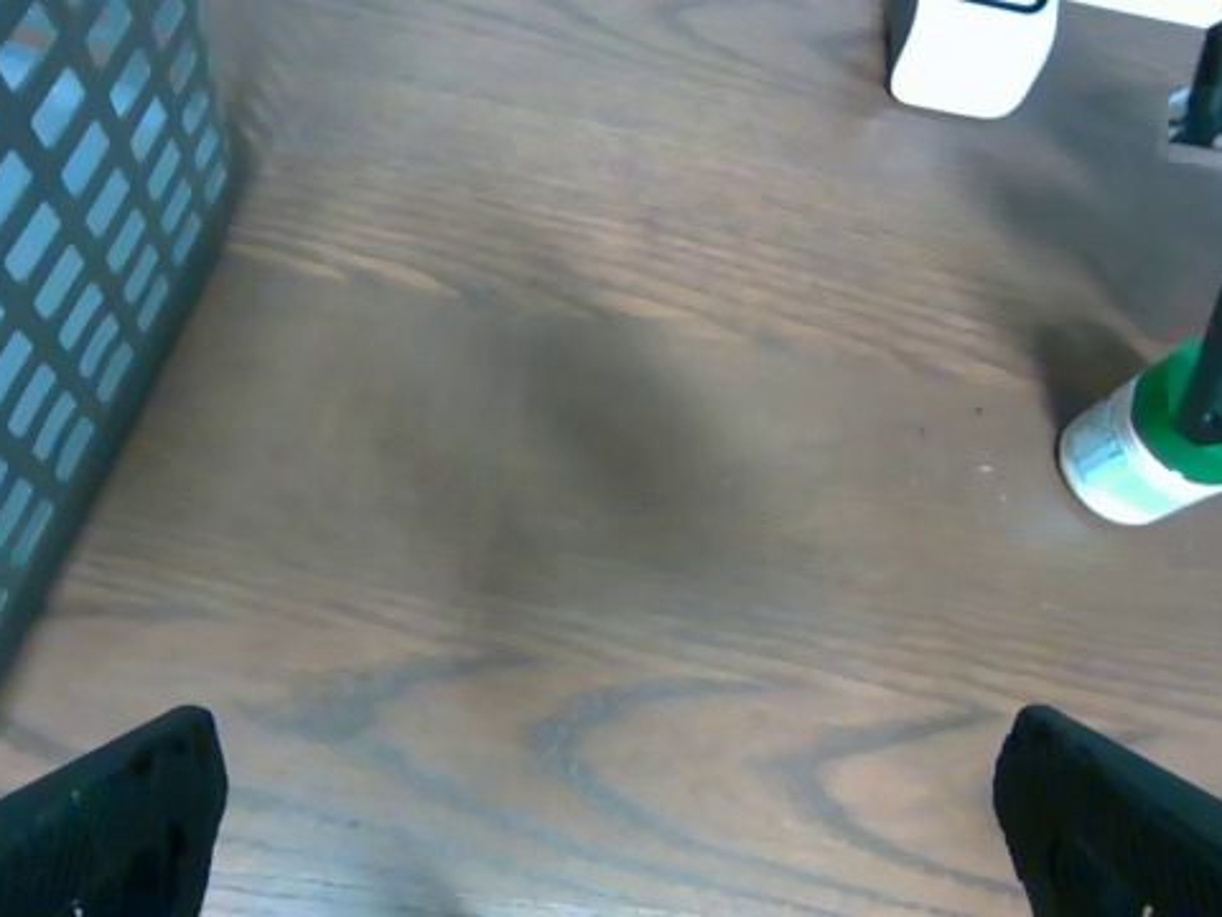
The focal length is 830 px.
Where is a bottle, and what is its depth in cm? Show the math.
Location: (1139, 472)
Edge pixels: (1131, 382), (1206, 495)
Apparent size = √((1206 - 1131)² + (495 - 382)²) = 136 px
Real size ≈ 6.1 cm
Depth = focal length × real size / apparent size = 830 × 6.1 / 136 = 37.2 cm
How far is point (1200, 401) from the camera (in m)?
0.32
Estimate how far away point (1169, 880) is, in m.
0.07
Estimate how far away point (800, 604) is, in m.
0.40
